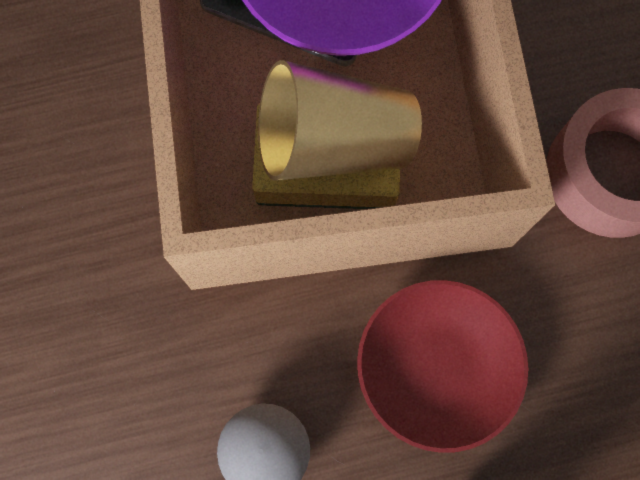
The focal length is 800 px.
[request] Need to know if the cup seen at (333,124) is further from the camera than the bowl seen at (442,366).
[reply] nope
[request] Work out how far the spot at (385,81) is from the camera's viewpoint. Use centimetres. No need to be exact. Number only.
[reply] 68
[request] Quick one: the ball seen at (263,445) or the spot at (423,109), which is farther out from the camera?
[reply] spot at (423,109)
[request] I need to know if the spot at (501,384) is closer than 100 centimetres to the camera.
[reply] yep
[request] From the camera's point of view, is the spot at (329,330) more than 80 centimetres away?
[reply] nope
